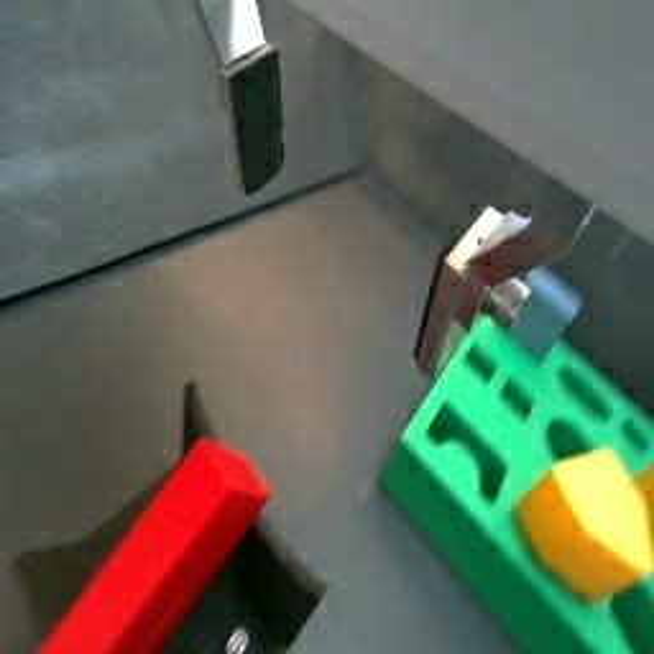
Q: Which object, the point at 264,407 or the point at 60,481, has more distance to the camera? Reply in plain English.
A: That would be the point at 264,407.
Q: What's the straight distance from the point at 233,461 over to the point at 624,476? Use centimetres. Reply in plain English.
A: Looks like 26.5 centimetres.
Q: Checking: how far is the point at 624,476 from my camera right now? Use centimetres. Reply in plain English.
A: I'd say 27.2 centimetres.
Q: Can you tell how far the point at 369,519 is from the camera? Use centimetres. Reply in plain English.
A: It's 31.3 centimetres away.
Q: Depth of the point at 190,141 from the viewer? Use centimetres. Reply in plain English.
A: About 42.1 centimetres.
